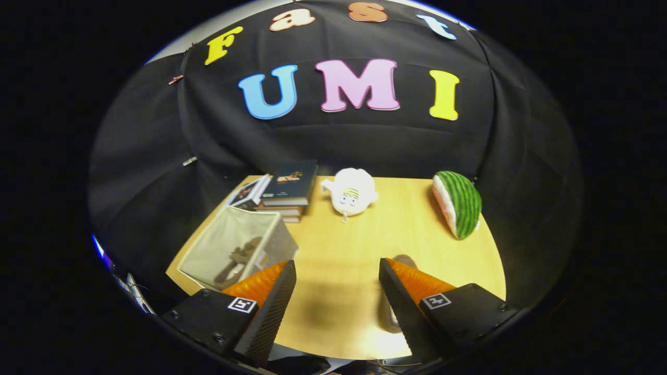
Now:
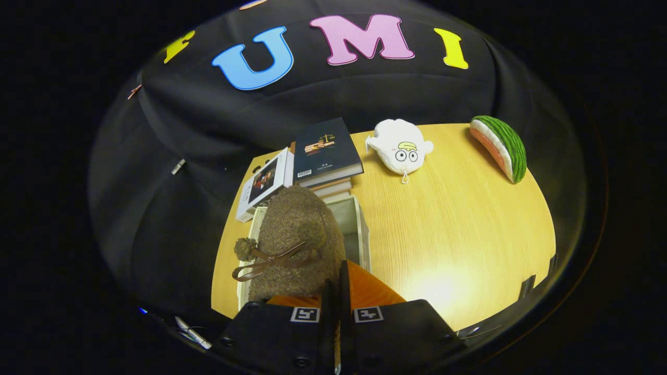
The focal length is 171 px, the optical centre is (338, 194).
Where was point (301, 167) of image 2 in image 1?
[268, 191]
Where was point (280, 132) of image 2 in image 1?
[272, 160]
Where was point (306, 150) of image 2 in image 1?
[278, 179]
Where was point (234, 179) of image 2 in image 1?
[228, 187]
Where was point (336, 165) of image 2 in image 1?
[290, 195]
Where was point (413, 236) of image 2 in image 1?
[329, 262]
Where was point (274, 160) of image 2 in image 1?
[257, 181]
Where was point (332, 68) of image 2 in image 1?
[324, 114]
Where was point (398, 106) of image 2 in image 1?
[375, 156]
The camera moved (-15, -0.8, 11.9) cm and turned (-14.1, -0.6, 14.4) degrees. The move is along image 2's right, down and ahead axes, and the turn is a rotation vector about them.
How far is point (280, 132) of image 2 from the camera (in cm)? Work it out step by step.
Match in image 1: (272, 160)
Lens distortion: too large to triangulate
Depth ≈ 70.1 cm
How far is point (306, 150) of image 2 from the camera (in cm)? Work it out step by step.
Match in image 1: (278, 179)
Lens distortion: too large to triangulate
Depth ≈ 45.9 cm
